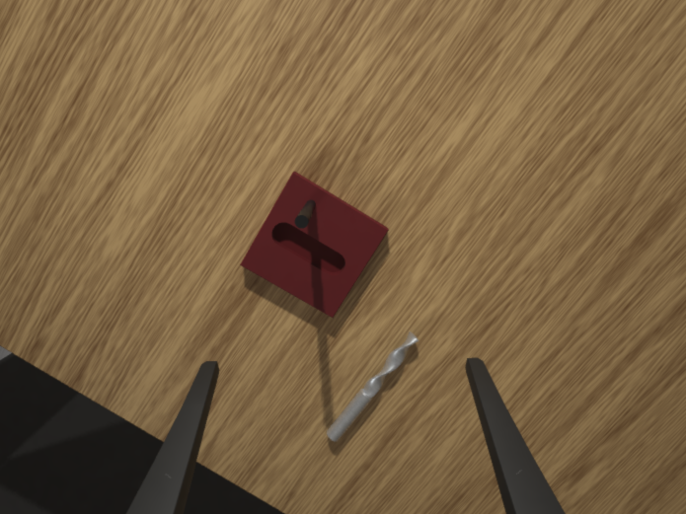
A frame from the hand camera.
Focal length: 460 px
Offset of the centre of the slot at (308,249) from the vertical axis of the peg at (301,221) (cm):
2.6 cm
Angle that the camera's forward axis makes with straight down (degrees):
12 deg
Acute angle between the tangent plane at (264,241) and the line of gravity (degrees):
90 deg
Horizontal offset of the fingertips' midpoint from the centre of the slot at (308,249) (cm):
2.4 cm
